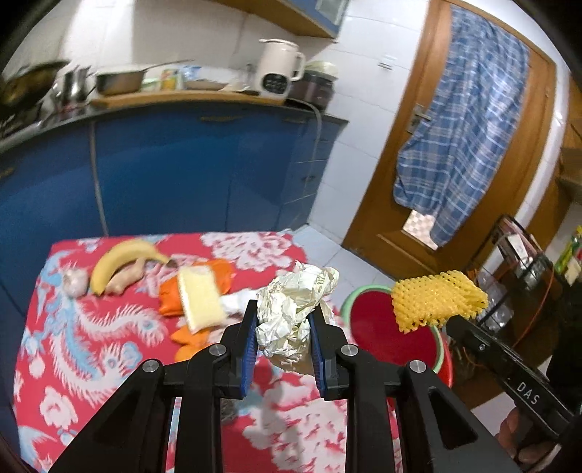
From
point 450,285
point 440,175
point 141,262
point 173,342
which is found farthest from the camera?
point 440,175

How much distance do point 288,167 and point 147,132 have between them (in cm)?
70.0

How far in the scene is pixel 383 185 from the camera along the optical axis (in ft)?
3.858

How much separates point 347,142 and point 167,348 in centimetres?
133.7

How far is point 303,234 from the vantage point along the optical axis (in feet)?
4.983

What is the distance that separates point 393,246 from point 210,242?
3.911 ft

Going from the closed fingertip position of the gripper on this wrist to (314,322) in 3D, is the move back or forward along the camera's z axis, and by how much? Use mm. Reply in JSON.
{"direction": "back", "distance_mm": 34}

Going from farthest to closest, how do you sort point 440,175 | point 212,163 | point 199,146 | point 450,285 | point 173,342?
point 440,175
point 212,163
point 199,146
point 173,342
point 450,285

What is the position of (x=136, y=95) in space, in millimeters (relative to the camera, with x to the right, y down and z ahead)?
(-332, -340, 328)

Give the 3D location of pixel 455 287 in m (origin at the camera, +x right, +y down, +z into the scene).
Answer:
(0.152, 0.035, 0.157)

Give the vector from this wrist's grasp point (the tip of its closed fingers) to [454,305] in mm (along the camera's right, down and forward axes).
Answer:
(140, 12, 13)

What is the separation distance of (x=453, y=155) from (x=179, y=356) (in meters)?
1.271

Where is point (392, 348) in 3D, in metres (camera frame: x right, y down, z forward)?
(0.281, 0.264, 0.504)

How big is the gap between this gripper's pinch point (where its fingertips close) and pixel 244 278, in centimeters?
26.1

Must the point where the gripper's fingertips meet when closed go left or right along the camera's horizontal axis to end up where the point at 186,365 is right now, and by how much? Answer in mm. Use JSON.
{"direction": "left", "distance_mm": 37}

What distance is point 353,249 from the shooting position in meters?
1.475

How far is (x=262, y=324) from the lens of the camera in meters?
0.091

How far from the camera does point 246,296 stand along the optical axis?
0.305 m

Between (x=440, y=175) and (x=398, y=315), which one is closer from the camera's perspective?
(x=398, y=315)

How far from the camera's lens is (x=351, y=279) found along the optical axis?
129.9 cm

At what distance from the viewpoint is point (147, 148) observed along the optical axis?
17.49 inches

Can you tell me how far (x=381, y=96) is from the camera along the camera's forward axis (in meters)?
0.959

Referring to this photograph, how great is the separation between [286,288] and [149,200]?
0.600 meters

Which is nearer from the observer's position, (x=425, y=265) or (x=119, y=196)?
(x=119, y=196)

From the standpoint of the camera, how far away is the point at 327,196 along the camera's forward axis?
143.4 centimetres

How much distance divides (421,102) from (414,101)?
1.72 inches
